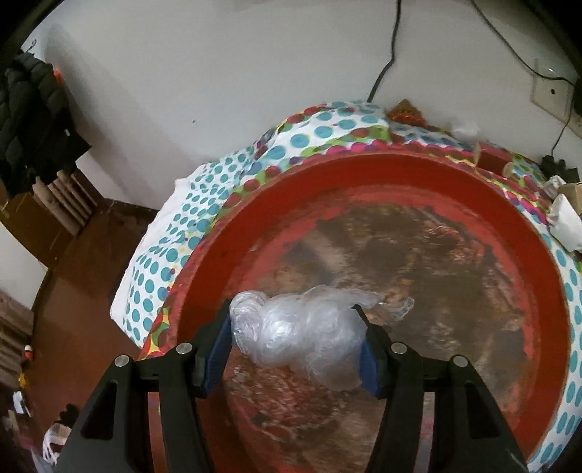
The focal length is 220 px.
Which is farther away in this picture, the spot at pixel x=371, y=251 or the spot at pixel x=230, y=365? the spot at pixel x=371, y=251
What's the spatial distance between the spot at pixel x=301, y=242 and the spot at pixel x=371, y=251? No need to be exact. 0.06 meters
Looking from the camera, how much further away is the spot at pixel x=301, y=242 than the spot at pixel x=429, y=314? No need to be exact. 0.06 meters
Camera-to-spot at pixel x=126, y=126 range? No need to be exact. 0.60 meters
